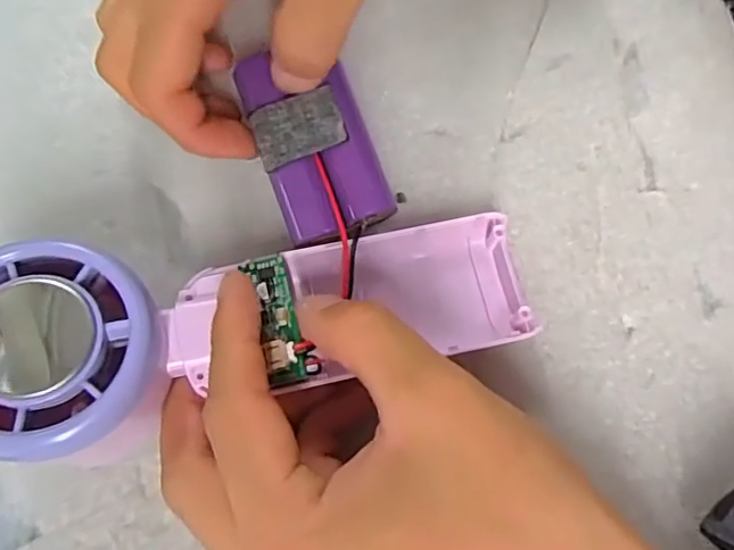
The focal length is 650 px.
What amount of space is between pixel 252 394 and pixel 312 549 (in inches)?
1.55

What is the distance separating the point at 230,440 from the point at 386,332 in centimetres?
4.6

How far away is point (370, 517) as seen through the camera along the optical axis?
141 millimetres

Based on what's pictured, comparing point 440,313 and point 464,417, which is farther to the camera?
point 440,313

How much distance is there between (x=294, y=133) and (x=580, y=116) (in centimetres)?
10.0

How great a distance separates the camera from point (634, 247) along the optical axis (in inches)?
8.50

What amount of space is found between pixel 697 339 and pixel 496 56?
0.119 m

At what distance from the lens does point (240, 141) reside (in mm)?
212

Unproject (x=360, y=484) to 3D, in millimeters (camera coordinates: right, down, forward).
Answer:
(-1, 47, 147)

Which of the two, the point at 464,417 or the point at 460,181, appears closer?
the point at 464,417

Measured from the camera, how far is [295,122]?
211 millimetres

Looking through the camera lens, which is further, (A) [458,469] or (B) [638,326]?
(B) [638,326]

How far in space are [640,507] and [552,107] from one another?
0.136 metres

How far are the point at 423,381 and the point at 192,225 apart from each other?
110 mm

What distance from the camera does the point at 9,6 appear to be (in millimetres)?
243

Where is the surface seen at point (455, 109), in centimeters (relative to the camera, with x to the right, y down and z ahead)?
(3.2, -5.9, 23.0)

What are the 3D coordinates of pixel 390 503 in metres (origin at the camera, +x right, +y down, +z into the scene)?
(0.005, 0.050, 0.142)

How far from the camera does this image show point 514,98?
229 mm

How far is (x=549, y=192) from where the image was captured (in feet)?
0.728

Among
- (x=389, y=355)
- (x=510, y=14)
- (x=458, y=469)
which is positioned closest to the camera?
(x=458, y=469)

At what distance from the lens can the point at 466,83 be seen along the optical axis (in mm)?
231

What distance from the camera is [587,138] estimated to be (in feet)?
0.734

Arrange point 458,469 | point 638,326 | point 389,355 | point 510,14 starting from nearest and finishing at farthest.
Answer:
point 458,469 < point 389,355 < point 638,326 < point 510,14
